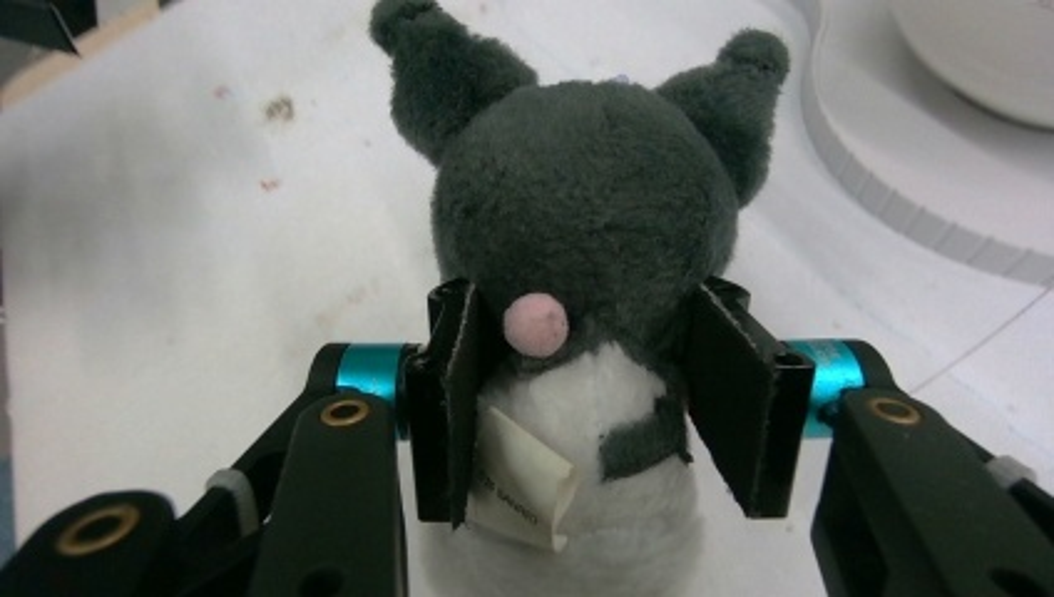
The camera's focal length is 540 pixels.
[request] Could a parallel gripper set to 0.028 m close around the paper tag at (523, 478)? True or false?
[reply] True
